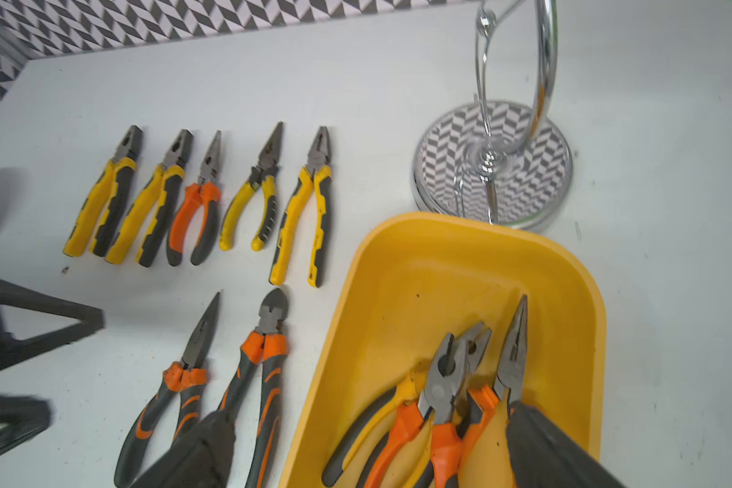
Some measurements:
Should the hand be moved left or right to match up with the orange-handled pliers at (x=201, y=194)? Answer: left
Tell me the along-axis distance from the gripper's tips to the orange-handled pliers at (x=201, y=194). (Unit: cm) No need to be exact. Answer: 28
